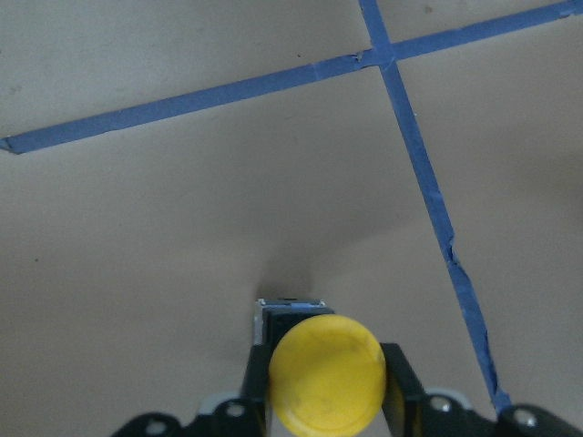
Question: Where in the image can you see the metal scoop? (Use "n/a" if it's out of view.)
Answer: n/a

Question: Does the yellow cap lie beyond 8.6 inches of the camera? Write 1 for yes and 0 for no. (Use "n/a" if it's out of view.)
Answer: 0

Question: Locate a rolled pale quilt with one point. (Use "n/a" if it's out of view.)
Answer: n/a

